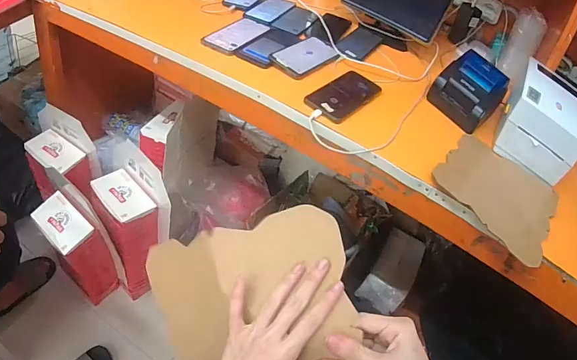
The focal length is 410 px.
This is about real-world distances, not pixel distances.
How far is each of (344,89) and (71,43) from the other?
893 millimetres

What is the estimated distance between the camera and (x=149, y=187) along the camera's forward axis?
1087mm

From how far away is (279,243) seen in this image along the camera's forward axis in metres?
0.383

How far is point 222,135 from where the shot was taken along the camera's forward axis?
1.591 meters

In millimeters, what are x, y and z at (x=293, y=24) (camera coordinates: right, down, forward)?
(22, -374, 943)

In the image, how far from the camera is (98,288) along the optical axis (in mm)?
1162

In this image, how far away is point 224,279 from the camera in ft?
1.250

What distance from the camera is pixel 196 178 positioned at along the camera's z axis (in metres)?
1.078

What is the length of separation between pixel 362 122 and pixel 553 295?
478 mm

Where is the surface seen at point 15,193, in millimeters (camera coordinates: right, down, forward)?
(-985, 53, 1254)

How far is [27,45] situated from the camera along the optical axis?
174.3 cm

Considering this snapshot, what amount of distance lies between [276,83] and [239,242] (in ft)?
1.383

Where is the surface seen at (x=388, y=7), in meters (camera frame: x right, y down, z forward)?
(0.270, -0.433, 0.962)

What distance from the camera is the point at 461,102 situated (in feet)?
2.586

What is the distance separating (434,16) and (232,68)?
21.93 inches

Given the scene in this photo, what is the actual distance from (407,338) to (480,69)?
69.7 centimetres

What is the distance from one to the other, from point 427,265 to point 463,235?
0.707 meters

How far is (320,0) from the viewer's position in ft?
3.725
